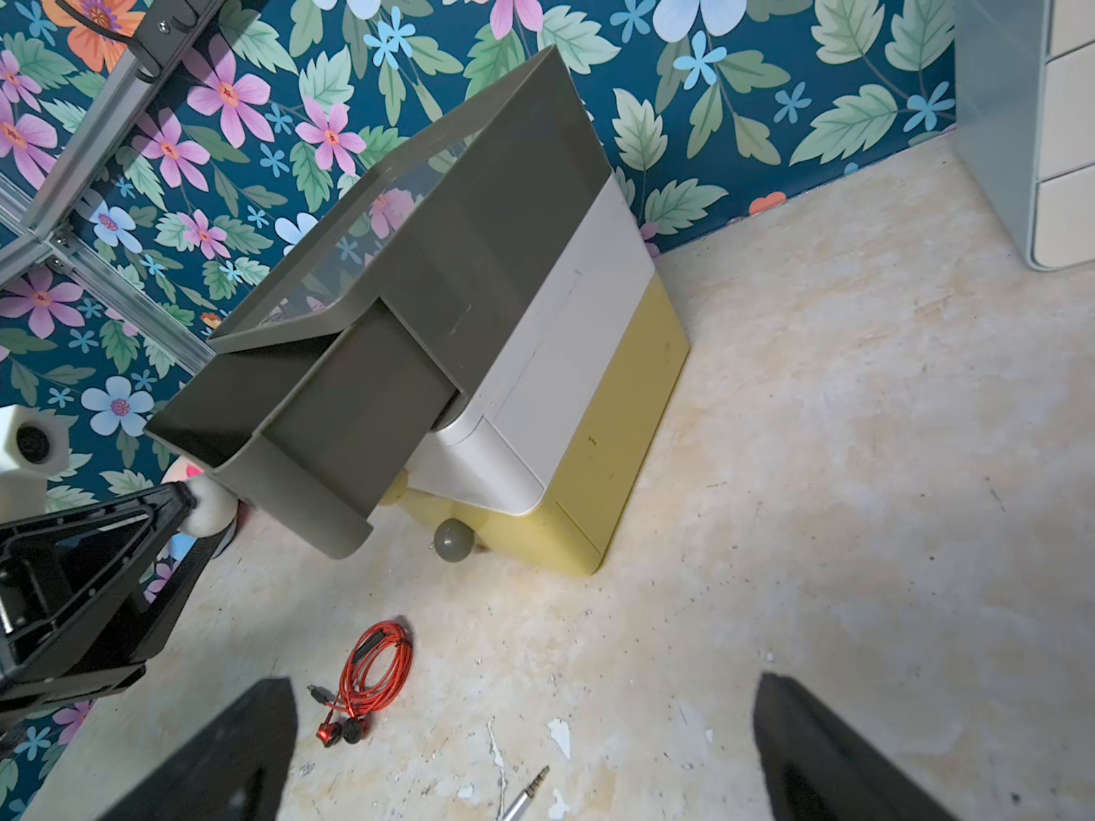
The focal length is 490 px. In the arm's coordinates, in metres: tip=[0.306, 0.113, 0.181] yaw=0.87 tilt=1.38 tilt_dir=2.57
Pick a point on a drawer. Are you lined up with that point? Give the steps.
Drawer: at (1088, 119)
Spot straight below the gripper: below the image
Error right in the image ≈ 0.246 m
Error up in the image ≈ 0.210 m
Image right, in the arm's axes = (cos(yaw), sin(yaw)) = (cos(0.87), sin(0.87)) = (0.645, 0.764)
Image up, in the arm's axes = (-sin(yaw), cos(yaw)) = (-0.764, 0.645)
Move = error right × image right + error up × image up = 0.246 × (0.645, 0.764) + 0.210 × (-0.764, 0.645) = (-0.002, 0.323) m
New position = tip + move = (0.306, 0.113) + (-0.002, 0.323) = (0.304, 0.436) m
Distance to move = √((-0.002)² + 0.323²) = 0.323 m
Lined up (within 0.02 m)? 0.323 ≥ 0.02, so no
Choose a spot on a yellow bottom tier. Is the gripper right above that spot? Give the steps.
Yellow bottom tier: at (558, 538)
Spot straight below the gripper: below the image
Error right in the image ≈ -0.049 m
Error up in the image ≈ 0.138 m
Image right, in the arm's axes = (cos(yaw), sin(yaw)) = (cos(0.87), sin(0.87)) = (0.645, 0.764)
Image up, in the arm's axes = (-sin(yaw), cos(yaw)) = (-0.764, 0.645)
Move = error right × image right + error up × image up = -0.049 × (0.645, 0.764) + 0.138 × (-0.764, 0.645) = (-0.137, 0.052) m
New position = tip + move = (0.306, 0.113) + (-0.137, 0.052) = (0.169, 0.165) m
Distance to move = √((-0.137)² + 0.052²) = 0.147 m
Lined up (within 0.02 m)? 0.147 ≥ 0.02, so no
